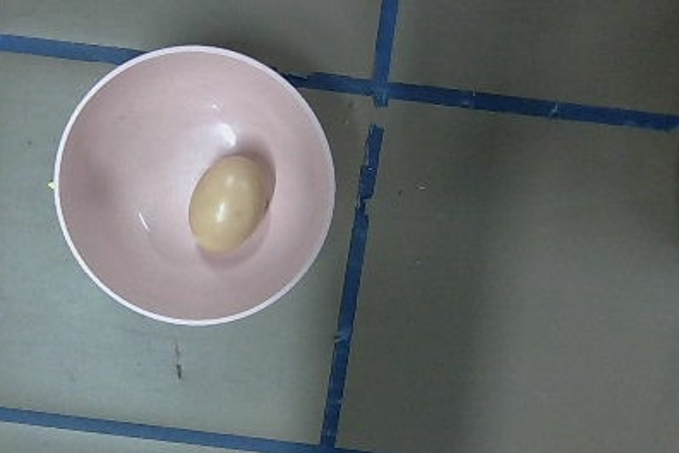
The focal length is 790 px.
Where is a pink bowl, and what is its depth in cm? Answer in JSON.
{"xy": [177, 108], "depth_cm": 47.0}
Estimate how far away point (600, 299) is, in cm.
49.6
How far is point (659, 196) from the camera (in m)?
0.483
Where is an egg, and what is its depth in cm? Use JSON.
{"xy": [230, 198], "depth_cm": 46.2}
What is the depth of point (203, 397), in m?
0.515
